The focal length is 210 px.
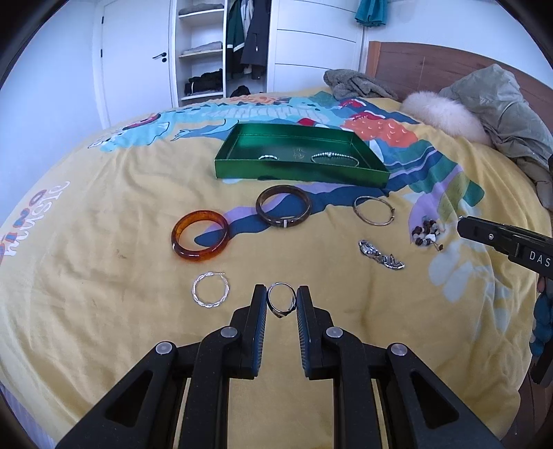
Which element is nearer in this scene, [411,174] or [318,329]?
[318,329]

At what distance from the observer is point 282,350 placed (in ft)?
0.54

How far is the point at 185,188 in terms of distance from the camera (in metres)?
0.31

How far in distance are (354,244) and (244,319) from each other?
196 mm

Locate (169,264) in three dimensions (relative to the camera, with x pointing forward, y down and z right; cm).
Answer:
(21.9, 3.4, -12.9)

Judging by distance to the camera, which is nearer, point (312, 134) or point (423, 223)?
point (423, 223)

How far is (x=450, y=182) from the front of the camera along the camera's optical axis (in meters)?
0.33

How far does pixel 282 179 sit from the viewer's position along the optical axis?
34.2 centimetres

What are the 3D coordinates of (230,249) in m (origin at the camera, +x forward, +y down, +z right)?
(0.242, 0.016, -0.060)

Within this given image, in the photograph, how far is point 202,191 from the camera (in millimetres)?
312

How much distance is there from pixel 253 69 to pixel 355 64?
0.84 m

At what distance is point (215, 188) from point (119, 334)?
0.25 metres

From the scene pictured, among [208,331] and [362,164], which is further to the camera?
[362,164]

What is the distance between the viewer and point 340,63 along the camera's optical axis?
1.23 m

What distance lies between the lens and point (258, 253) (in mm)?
238

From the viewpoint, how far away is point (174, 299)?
190 mm

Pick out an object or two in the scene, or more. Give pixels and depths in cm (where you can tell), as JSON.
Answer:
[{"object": "signet ring", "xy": [282, 301]}, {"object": "bedspread", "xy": [104, 242], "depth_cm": 22.3}]

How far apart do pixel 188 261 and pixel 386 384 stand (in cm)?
22.4
